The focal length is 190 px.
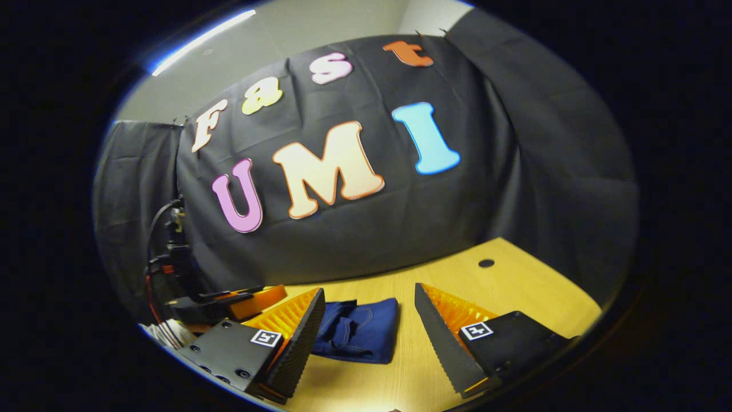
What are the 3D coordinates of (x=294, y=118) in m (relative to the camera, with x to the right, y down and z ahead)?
(-0.296, -0.426, 0.616)

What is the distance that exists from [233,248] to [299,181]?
0.532m

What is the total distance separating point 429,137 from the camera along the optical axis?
577 millimetres

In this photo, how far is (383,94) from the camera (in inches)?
22.99

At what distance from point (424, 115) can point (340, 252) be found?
67.0 centimetres

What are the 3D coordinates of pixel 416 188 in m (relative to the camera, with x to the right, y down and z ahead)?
(0.165, -0.084, 0.595)

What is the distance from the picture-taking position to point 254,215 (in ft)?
2.106

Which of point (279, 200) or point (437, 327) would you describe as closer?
point (437, 327)

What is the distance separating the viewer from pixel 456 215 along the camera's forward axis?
60.7 cm

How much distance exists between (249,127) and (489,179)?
1055 millimetres

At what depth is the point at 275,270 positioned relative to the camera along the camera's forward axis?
0.725m

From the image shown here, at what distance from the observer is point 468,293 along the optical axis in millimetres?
387

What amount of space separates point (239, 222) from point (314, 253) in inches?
14.93

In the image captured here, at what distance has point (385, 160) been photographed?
1.966 feet

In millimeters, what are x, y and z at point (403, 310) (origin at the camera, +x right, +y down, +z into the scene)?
(98, 305, 416)

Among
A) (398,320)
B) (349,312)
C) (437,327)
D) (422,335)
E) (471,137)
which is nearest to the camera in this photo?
(437,327)

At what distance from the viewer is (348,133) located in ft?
1.974

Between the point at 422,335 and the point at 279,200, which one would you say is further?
the point at 279,200

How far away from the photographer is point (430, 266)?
2.040ft

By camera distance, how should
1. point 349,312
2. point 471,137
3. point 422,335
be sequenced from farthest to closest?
point 471,137
point 349,312
point 422,335

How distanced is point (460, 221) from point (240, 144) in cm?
99.3

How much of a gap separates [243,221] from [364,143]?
2.012 ft

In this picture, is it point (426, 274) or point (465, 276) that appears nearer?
point (465, 276)
